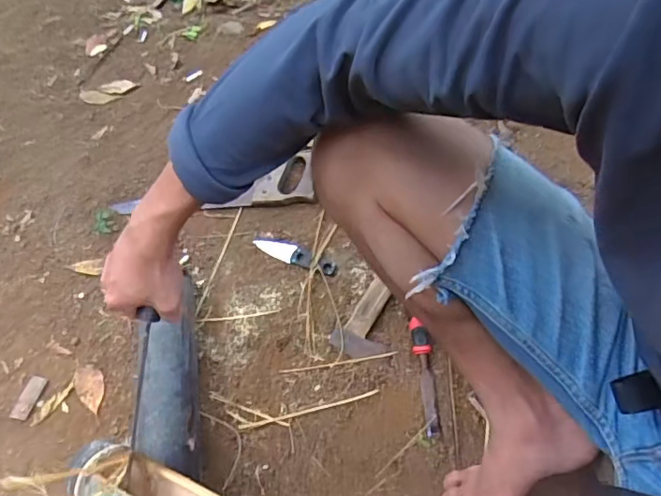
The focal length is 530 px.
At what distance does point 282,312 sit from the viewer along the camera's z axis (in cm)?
82.5

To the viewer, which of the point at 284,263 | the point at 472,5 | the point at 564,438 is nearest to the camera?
the point at 472,5

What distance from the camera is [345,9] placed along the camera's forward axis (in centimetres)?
35.4

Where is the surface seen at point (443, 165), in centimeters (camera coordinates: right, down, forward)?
(9.6, -7.0, 45.3)

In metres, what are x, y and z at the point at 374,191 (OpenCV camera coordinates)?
(0.039, -0.050, 0.468)

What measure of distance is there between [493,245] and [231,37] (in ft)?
3.214

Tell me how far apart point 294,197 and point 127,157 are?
0.380 m

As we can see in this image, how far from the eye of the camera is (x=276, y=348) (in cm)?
80.0

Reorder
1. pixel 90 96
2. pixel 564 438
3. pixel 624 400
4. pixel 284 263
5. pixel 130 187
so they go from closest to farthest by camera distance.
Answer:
pixel 624 400, pixel 564 438, pixel 284 263, pixel 130 187, pixel 90 96

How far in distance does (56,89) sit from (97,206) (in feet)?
1.403

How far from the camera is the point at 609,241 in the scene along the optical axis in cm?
30.4

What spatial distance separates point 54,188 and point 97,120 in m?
0.195

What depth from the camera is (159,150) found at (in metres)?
1.037

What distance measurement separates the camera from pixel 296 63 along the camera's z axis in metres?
0.376

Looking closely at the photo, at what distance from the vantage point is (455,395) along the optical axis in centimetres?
74.3

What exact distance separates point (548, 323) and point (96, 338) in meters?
0.673

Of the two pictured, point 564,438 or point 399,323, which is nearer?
point 564,438

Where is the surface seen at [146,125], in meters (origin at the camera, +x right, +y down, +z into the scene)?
(-0.381, -0.254, 1.085)

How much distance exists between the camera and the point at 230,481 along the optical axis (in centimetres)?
68.9

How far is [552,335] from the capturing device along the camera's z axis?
0.483 m

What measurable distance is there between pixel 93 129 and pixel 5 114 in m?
0.237

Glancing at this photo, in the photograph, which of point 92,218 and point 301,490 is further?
point 92,218

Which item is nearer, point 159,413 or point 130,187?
point 159,413
